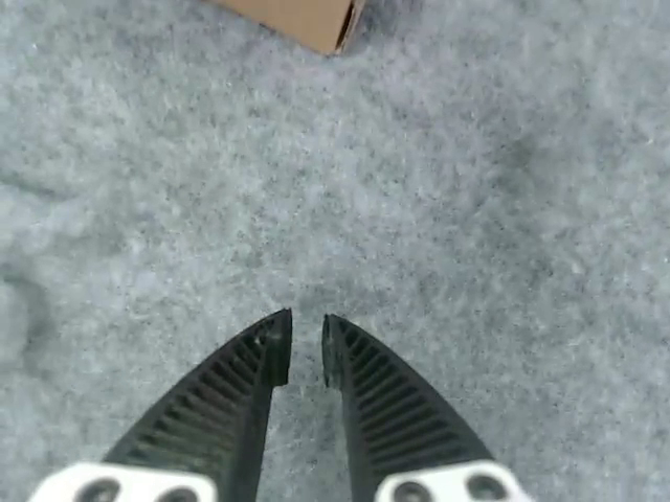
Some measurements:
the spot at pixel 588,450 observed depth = 5.9 inches
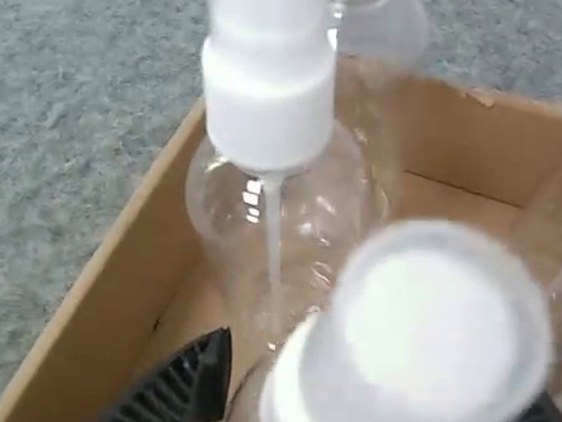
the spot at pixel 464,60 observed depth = 12.4 inches
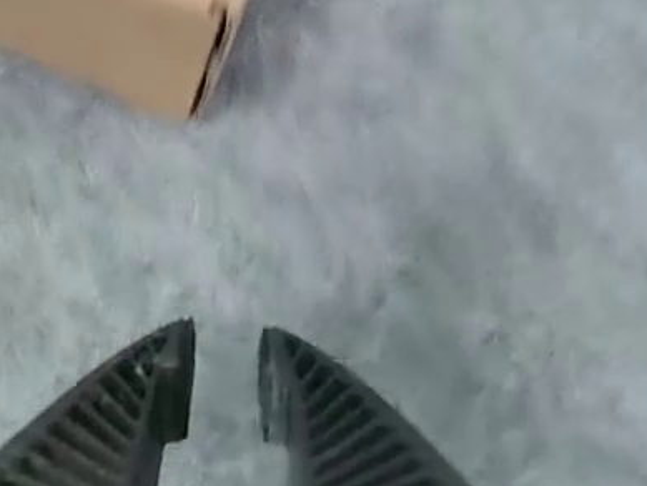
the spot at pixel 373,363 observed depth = 7.3 inches
